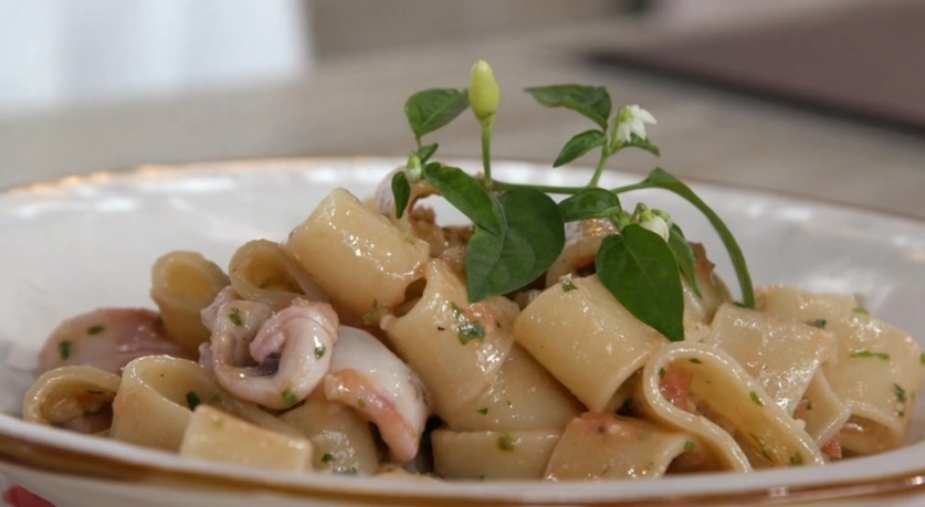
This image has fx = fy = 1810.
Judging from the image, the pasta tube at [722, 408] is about 4.4 cm long.
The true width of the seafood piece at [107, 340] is 1.6 cm.
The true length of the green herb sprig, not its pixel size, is 8.7 cm.
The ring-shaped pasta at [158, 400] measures 2.4 cm across.
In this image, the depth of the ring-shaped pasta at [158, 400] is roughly 38.3 cm.
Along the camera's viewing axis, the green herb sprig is 39.5 cm out.
